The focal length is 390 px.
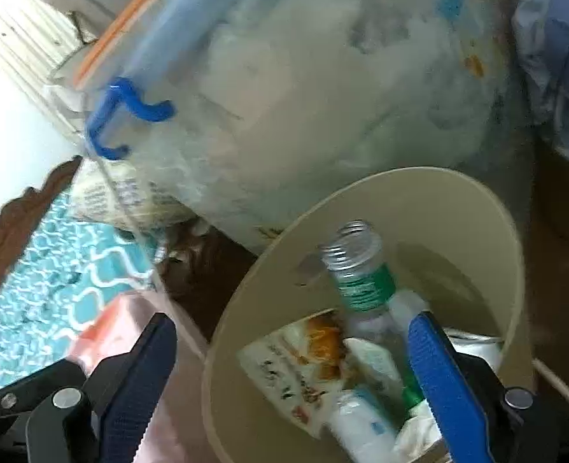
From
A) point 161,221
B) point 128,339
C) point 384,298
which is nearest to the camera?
point 384,298

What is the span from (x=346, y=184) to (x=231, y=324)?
142 mm

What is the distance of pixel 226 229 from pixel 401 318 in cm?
30.3

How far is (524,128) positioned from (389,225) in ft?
0.827

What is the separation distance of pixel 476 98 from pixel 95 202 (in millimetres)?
586

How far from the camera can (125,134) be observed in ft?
1.207

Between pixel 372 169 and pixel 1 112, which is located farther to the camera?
pixel 1 112

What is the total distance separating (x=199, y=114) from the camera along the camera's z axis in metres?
0.305

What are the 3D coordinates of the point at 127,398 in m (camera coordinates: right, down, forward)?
(-0.038, 0.040, 0.083)

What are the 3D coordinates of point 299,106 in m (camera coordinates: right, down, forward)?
(0.010, -0.085, 0.258)

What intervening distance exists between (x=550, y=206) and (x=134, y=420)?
448 mm

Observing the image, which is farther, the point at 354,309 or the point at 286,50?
the point at 354,309

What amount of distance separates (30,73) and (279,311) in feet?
7.746

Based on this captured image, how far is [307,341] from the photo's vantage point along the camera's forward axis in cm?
29.7

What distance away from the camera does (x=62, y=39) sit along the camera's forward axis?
55.61 inches

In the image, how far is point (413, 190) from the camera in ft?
0.820

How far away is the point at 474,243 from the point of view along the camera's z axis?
220 millimetres

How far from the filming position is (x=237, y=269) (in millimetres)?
644

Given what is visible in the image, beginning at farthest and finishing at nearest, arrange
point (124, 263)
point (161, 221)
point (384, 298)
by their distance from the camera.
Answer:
point (124, 263), point (161, 221), point (384, 298)

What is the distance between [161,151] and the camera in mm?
402

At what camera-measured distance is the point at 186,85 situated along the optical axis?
276mm

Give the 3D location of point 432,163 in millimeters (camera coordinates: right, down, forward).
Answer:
(110, -50, 275)

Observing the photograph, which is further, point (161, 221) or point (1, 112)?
point (1, 112)
